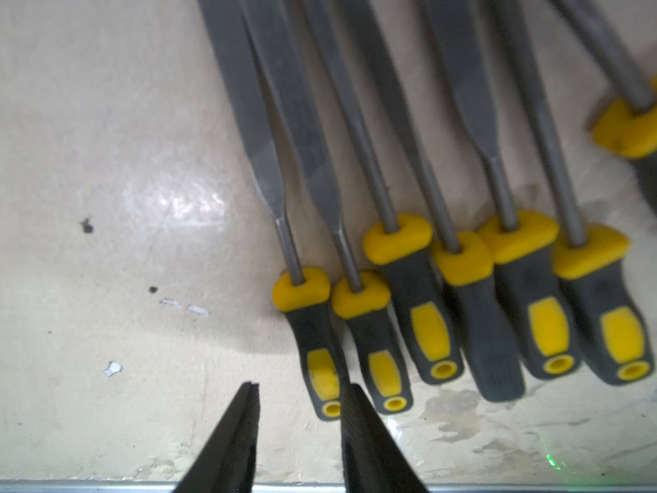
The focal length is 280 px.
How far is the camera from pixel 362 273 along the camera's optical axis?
0.086 meters

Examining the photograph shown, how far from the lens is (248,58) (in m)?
0.055

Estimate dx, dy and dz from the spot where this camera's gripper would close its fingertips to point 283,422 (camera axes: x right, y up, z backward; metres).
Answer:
(-0.013, -0.030, -0.039)

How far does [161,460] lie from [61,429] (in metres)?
0.053

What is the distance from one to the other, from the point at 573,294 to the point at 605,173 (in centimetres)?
3.1

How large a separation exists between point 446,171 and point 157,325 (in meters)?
0.104

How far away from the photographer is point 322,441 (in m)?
0.148

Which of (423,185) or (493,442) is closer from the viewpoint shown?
(423,185)

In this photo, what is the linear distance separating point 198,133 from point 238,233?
0.027m

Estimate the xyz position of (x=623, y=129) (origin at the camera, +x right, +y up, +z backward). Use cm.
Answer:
(5.9, 2.2, -6.2)

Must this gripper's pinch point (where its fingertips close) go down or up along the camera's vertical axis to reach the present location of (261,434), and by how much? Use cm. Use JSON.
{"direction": "down", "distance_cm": 4.0}

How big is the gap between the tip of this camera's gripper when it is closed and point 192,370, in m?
0.048

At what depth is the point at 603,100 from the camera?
68mm

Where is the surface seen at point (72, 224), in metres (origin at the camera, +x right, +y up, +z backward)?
(-0.073, 0.006, -0.071)

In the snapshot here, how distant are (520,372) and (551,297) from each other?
0.97 inches

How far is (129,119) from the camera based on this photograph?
59 millimetres

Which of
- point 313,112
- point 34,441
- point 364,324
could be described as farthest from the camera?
point 34,441

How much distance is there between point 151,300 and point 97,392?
6.5 centimetres

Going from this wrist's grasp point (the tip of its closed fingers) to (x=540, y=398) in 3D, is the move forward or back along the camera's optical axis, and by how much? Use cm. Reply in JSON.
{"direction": "forward", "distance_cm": 4.2}

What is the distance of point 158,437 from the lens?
0.136 m

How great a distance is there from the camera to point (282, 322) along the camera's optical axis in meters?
0.098

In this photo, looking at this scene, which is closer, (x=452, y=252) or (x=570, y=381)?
(x=452, y=252)

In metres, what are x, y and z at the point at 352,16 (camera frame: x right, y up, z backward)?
(0.004, 0.041, -0.053)

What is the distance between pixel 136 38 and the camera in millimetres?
52

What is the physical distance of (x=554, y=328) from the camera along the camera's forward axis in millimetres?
87

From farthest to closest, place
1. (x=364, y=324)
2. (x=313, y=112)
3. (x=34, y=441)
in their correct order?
(x=34, y=441), (x=364, y=324), (x=313, y=112)

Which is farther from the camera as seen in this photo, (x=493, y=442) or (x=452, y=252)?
(x=493, y=442)
